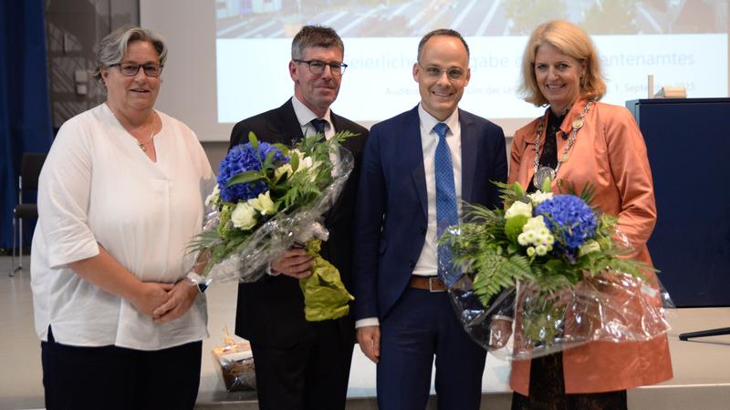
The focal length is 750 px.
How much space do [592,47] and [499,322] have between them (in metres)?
0.97

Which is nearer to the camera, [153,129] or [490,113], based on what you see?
[153,129]

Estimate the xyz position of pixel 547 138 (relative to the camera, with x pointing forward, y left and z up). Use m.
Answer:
(2.45, -0.60, 0.22)

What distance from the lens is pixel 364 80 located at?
6.91 metres

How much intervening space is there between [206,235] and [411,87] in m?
4.99

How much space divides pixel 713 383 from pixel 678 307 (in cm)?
167

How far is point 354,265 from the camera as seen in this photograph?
247cm

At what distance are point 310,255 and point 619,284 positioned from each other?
2.96 feet

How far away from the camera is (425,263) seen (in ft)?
7.72

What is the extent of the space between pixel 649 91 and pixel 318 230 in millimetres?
3728

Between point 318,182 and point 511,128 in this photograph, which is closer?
point 318,182

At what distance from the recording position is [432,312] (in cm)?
234

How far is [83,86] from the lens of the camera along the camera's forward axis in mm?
7766

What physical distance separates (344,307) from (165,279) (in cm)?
57

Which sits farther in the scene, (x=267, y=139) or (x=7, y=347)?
(x=7, y=347)

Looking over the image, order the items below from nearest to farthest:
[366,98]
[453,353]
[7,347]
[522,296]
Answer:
[522,296] < [453,353] < [7,347] < [366,98]

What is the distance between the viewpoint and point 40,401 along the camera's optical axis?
309 centimetres

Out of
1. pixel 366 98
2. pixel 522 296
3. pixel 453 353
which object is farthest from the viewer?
pixel 366 98

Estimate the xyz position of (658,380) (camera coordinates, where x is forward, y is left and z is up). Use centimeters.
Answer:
(228, -89, -53)

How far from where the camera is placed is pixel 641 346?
2.27 m

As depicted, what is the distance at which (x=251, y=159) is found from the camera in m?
2.11

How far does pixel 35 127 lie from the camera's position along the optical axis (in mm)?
7621

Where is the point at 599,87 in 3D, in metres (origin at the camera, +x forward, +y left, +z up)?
(2.43, -0.76, 0.38)
